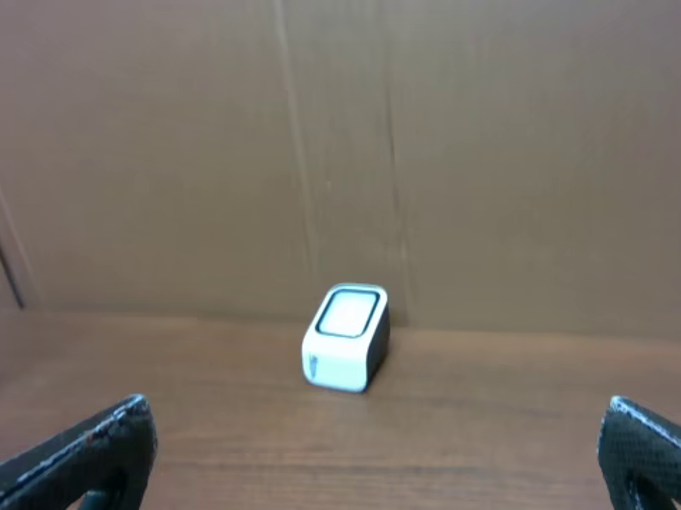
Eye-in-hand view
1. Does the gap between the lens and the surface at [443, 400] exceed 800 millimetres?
no
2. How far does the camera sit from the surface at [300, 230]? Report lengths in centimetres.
approximately 72.0 centimetres
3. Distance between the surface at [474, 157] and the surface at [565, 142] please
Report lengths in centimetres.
approximately 11.0 centimetres
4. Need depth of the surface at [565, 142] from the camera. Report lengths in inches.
approximately 21.2 inches
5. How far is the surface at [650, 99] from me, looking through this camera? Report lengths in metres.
approximately 0.488 metres
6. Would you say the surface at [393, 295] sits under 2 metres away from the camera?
yes
